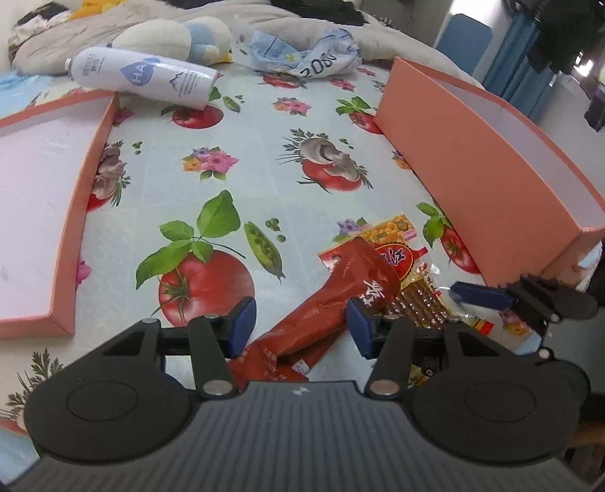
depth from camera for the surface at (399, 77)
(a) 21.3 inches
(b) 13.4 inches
(b)
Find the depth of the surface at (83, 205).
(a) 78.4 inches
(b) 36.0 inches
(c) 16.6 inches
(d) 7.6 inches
(d)
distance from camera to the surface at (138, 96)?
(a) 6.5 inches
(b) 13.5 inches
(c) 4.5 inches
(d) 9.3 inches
(b)
